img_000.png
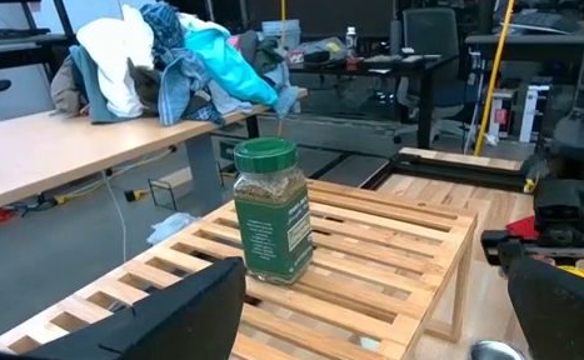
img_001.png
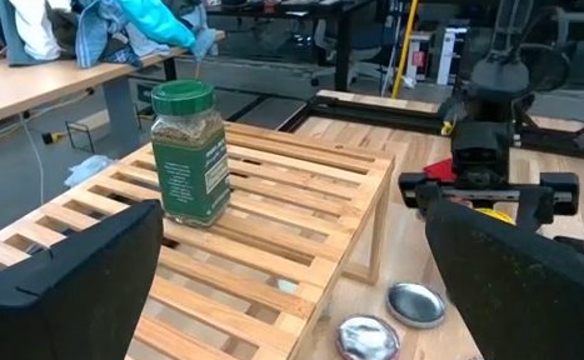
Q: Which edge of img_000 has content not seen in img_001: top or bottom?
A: top
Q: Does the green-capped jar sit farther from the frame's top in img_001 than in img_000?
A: no
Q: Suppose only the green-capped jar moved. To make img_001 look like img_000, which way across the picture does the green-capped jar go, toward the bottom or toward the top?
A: toward the bottom
